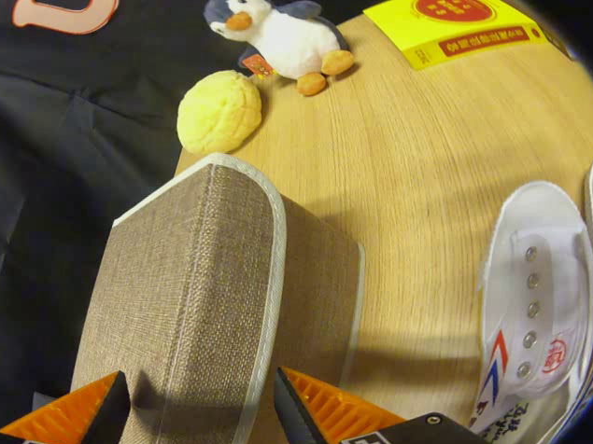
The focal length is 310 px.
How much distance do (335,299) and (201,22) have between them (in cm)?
73.5

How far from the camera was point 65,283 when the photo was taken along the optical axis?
69.9 centimetres

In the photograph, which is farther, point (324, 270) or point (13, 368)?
point (13, 368)

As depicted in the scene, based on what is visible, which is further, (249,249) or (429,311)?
(429,311)

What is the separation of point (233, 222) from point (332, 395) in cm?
10.4

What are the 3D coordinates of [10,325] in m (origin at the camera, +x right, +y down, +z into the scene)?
(-0.793, 0.336, 0.540)

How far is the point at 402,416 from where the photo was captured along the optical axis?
0.18 meters

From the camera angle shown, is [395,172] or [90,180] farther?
[90,180]

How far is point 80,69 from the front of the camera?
25.57 inches

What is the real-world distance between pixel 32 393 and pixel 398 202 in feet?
3.66

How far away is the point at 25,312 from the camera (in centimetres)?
58.6

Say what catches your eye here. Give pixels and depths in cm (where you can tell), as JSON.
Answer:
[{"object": "penguin toy", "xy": [284, 34], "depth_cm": 35.4}, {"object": "table", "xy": [430, 173], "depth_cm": 26.9}, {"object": "storage box", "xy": [195, 295], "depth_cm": 12.5}, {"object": "yellow ball", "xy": [219, 110], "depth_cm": 42.7}, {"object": "shoes", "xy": [558, 304]}]

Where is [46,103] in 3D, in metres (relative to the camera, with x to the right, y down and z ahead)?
(-0.728, -0.473, 0.657)

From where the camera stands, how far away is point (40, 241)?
2.145 ft

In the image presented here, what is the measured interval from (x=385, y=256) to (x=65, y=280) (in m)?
0.88

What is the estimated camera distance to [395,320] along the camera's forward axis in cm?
23.1

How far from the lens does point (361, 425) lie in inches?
3.41

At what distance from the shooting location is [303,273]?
193mm
